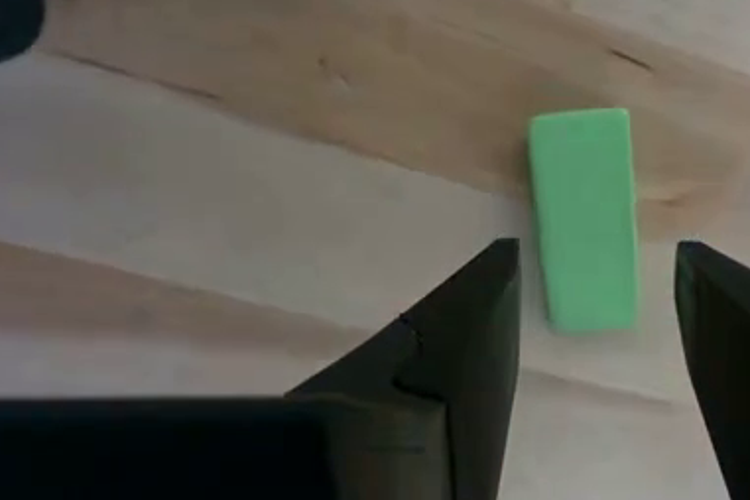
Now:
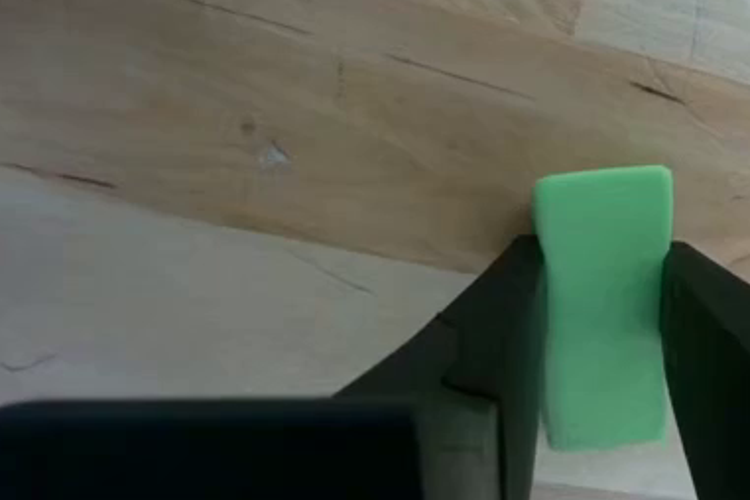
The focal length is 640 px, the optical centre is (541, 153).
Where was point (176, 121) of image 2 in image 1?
[272, 54]
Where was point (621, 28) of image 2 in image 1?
[605, 7]
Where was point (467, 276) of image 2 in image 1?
[478, 191]
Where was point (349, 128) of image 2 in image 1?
[399, 69]
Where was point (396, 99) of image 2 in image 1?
[436, 49]
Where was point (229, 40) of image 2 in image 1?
out of view
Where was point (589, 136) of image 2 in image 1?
[577, 88]
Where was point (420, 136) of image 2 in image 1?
[451, 78]
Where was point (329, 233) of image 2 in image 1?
[377, 148]
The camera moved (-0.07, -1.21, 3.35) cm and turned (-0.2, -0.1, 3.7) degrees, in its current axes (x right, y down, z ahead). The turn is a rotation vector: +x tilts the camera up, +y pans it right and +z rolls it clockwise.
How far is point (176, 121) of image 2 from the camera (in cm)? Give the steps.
Same point in image 1: (272, 54)
Lens distortion: small
Corrected for the turn = (272, 54) rotated by (0.2, 0.1, -3.7) degrees = (267, 69)
Shift in x = 267 - 176 = 91 px
Pixels from centre = 267 - 541 = -274 px
Depth = (focal length * move right - pixels from centre * move ahead) / shift = (640 * (-0.07) - (-274) * 3.35) / 91 = (-44.8 - (-917.9)) / 91 = 873.1 / 91 = 9.6 cm
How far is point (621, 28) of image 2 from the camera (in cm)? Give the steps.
Same point in image 1: (605, 7)
Lens distortion: small
Corrected for the turn = (605, 7) rotated by (0.2, 0.1, -3.7) degrees = (597, 1)
Shift in y = 1 - 28 = -27 px
Pixels from centre = 1 - 153 = -152 px
Depth = (focal length * move down - pixels from centre * move ahead) / shift = (640 * (-1.21) - (-152) * 3.35) / (-27) = (-774.4 - (-509.2)) / (-27) = -265.2 / (-27) = 9.8 cm
